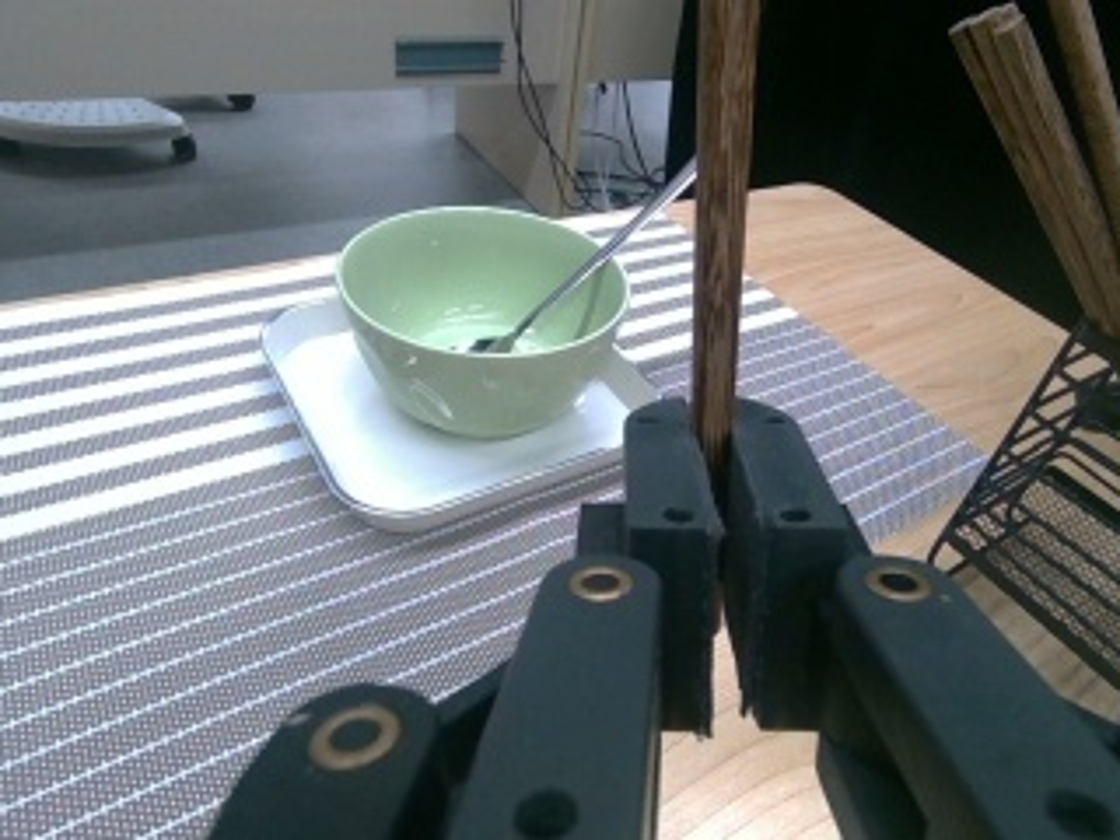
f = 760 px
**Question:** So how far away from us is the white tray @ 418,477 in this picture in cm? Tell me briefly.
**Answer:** It's 31.3 centimeters away.

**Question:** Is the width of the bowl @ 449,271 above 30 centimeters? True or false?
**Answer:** False.

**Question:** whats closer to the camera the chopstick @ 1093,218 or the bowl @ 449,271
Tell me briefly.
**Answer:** The chopstick is the nearer one.

